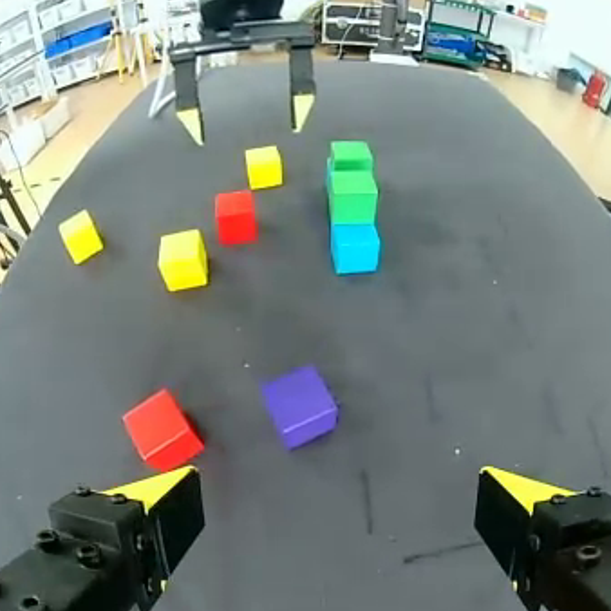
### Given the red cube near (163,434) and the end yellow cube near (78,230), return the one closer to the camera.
the red cube

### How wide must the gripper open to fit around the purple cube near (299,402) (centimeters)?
about 3.1 centimeters

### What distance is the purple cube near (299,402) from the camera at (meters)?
about 0.188 meters

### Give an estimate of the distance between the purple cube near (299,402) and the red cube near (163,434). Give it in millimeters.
about 72 millimeters

